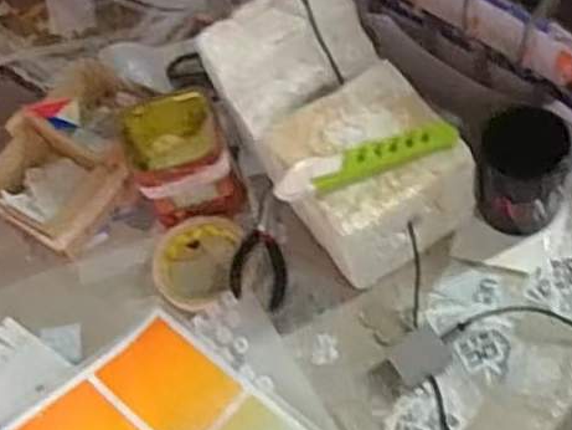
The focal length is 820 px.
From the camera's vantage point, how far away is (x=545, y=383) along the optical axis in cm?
68.6

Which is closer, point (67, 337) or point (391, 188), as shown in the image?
point (391, 188)

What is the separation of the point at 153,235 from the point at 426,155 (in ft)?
1.004

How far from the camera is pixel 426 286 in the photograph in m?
0.761

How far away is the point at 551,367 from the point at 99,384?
40.6 cm

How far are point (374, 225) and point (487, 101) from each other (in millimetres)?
235

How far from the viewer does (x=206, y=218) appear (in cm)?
83.4

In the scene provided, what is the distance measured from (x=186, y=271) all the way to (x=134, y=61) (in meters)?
0.253

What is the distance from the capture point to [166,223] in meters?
0.836

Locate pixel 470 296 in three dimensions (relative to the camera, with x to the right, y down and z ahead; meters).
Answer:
(0.174, 0.076, 0.745)

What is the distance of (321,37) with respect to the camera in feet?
2.560

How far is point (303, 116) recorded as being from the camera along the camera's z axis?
2.455 ft

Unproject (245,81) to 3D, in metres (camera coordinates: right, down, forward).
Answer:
(-0.031, -0.116, 0.764)

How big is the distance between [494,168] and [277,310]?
0.242m

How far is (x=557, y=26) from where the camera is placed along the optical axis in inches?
27.60

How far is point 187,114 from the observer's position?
85.3 cm

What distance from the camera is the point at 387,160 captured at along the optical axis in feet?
2.299

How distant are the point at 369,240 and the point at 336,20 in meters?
0.216

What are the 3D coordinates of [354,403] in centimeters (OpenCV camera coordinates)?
(6.2, 16.8, 71.8)

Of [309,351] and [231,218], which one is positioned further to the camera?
[231,218]
